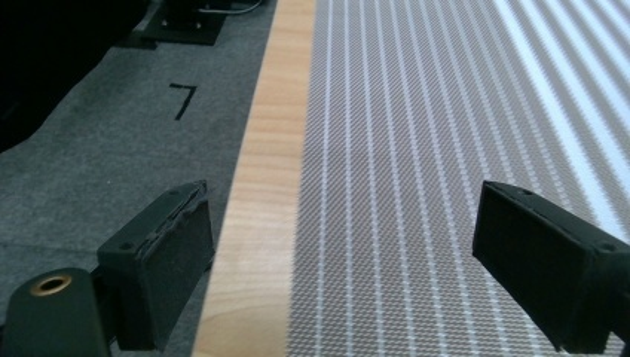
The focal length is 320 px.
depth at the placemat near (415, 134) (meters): 0.192
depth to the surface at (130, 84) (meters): 1.166
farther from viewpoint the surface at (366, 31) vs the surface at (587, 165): surface at (366, 31)
